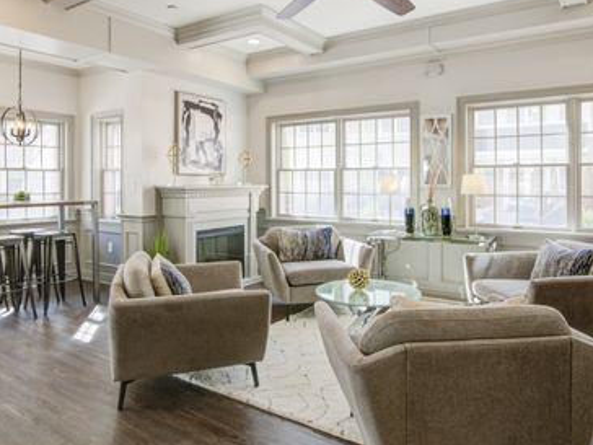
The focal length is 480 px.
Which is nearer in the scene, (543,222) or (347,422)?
(347,422)

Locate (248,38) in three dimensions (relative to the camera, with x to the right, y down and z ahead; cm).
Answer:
(-54, -207, 521)

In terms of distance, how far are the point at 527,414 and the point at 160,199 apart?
15.2 ft

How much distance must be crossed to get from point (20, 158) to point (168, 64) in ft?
8.14

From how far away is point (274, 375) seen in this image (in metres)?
3.39

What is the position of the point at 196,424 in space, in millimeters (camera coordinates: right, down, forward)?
(-562, 1128, 2800)

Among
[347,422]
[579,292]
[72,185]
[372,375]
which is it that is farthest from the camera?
[72,185]

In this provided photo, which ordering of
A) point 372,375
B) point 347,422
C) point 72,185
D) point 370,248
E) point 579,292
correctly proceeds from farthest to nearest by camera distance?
point 72,185
point 370,248
point 579,292
point 347,422
point 372,375

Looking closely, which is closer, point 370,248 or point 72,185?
point 370,248

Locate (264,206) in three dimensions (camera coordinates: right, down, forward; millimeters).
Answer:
(-453, -250, 6871)

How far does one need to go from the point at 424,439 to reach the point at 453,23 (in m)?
4.13

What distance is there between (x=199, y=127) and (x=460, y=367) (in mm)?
4961

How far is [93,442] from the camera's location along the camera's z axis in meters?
2.62

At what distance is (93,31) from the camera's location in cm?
439

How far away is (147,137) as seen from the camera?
5.45 metres

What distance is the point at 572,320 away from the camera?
3352 mm

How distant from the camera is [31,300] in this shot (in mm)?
4804

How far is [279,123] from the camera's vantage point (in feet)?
21.6

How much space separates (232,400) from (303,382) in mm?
493

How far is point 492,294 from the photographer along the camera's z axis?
3.84 m

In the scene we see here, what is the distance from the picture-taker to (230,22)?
4.65 metres

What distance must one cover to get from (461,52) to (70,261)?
222 inches

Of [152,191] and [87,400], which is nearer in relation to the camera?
[87,400]
